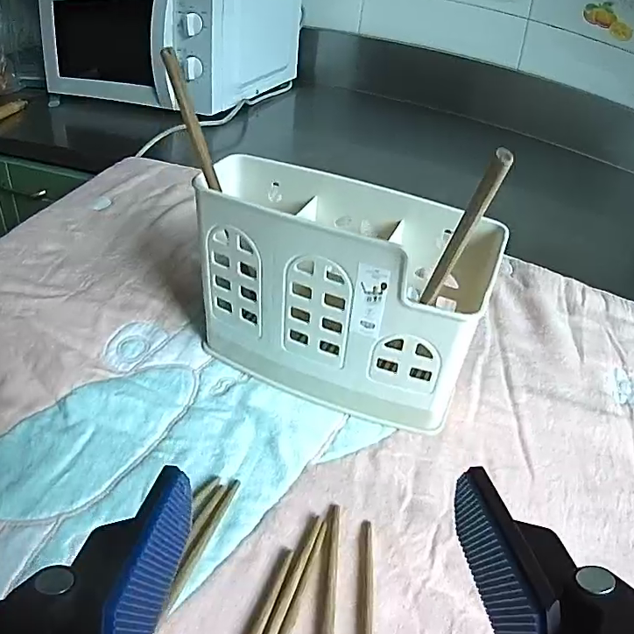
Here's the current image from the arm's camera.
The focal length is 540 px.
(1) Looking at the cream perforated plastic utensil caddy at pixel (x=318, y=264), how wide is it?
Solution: 18.7 centimeters.
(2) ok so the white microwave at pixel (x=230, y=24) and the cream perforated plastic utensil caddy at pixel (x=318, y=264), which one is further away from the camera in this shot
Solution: The white microwave.
